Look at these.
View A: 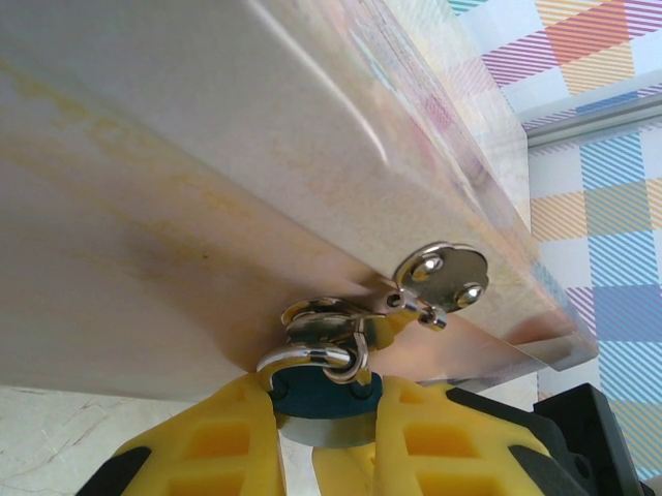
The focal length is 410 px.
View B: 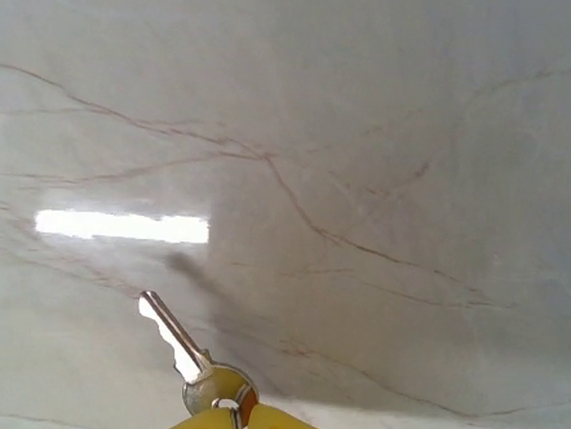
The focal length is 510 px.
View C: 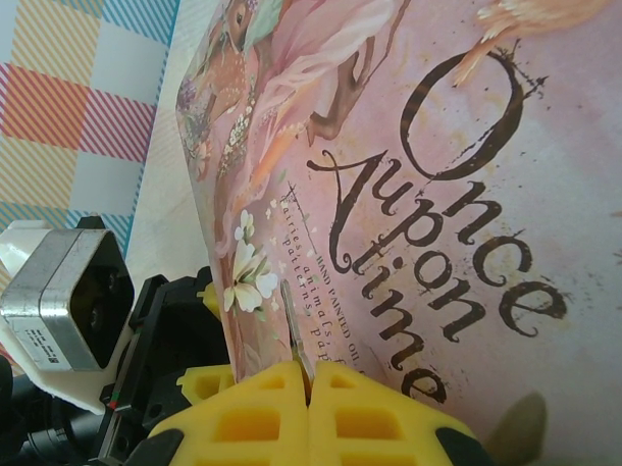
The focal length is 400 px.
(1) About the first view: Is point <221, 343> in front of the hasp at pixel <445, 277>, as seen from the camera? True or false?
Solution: False.
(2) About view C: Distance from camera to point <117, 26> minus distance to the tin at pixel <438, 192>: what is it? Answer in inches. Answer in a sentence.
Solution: The depth gap between the tin at pixel <438, 192> and the farther point <117, 26> is 17.5 inches.
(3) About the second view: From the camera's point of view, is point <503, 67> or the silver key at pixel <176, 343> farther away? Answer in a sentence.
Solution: Of the pair the silver key at pixel <176, 343> and point <503, 67>, the one farther out is the silver key at pixel <176, 343>.
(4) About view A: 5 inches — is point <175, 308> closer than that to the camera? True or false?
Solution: True.
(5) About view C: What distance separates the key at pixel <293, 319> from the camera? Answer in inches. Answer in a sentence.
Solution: Seen from the camera, the key at pixel <293, 319> lies at a depth of 4.4 inches.
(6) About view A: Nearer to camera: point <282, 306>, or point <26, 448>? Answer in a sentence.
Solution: Between point <26, 448> and point <282, 306>, the nearer to the camera turns out to be point <282, 306>.
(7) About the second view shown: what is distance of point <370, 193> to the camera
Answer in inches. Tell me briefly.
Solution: The camera sees point <370, 193> at a depth of 3.3 inches.
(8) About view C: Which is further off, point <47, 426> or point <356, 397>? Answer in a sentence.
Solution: As for point <47, 426> and point <356, 397>, the farther away is point <47, 426>.
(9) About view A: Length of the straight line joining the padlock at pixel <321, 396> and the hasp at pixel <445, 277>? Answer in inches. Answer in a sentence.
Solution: The distance separating the padlock at pixel <321, 396> and the hasp at pixel <445, 277> is roughly 1.3 inches.
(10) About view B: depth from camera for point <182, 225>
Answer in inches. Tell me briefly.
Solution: From the lens, point <182, 225> is about 3.5 inches away.
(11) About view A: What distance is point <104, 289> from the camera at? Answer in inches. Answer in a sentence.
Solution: Judging by eye, point <104, 289> is 2.9 inches from the camera.
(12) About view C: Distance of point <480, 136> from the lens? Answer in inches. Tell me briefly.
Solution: The depth of point <480, 136> is 3.0 inches.
